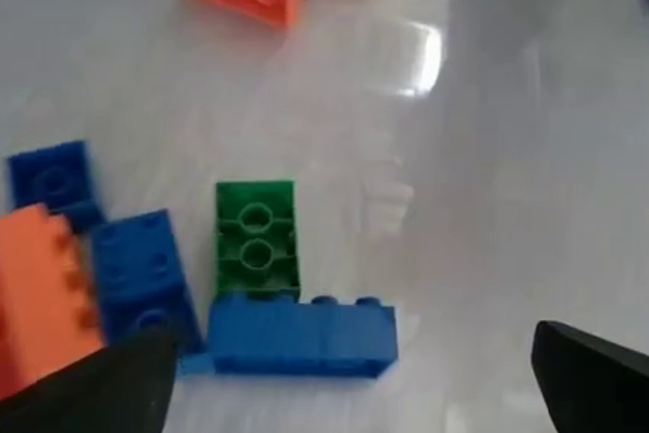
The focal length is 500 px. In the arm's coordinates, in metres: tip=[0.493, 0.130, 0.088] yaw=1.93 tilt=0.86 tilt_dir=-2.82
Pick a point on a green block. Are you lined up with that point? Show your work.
Green block: pixel (255, 240)
Spot straight below the gripper: (322, 419)
Gap right in the image ≈ -0.027 m
Gap up in the image ≈ 0.062 m
Image right, in the arm's axes = (cos(yaw), sin(yaw)) = (cos(1.93), sin(1.93)) = (-0.352, 0.936)
Image up, in the arm's axes = (-sin(yaw), cos(yaw)) = (-0.936, -0.352)
Move = gap right · image right + gap up · image up = -0.027 · (-0.352, 0.936) + 0.062 · (-0.936, -0.352) = (-0.049, -0.047) m
Goal = tip + move = (0.493, 0.130) + (-0.049, -0.047) = (0.444, 0.083) m
Length of the move = √((-0.049)² + (-0.047)²) = 0.068 m
Lined up (within 0.02 m)? 0.068 ≥ 0.02, so no
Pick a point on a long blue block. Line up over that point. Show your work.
Long blue block: pixel (305, 337)
Spot straight below the gripper: (322, 419)
Gap right in the image ≈ -0.008 m
Gap up in the image ≈ 0.022 m
Image right, in the arm's axes = (cos(yaw), sin(yaw)) = (cos(1.93), sin(1.93)) = (-0.352, 0.936)
Image up, in the arm's axes = (-sin(yaw), cos(yaw)) = (-0.936, -0.352)
Move = gap right · image right + gap up · image up = -0.008 · (-0.352, 0.936) + 0.022 · (-0.936, -0.352) = (-0.018, -0.015) m
Goal = tip + move = (0.493, 0.130) + (-0.018, -0.015) = (0.475, 0.115) m
Length of the move = √((-0.018)² + (-0.015)²) = 0.023 m
Lined up already (within 0.02 m)? 0.023 ≥ 0.02, so no
